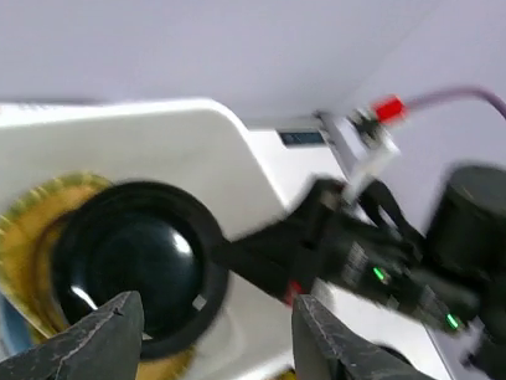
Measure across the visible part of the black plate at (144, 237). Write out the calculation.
Physical span ≈ 14.4 cm
Edges: (65, 227), (221, 303)
Span in pixels = √((221 - 65)² + (303 - 227)²) = 174 px
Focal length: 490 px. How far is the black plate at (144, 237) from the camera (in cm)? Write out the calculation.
Depth = focal length × physical span / span in pixels = 490 × 14.4 / 174 = 40.6 cm
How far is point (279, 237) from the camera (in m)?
0.384
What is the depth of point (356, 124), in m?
0.350
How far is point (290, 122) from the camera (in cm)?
87.2
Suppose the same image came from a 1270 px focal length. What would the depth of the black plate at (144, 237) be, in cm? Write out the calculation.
Depth = focal length × physical span / span in pixels = 1270 × 14.4 / 174 = 105.1 cm
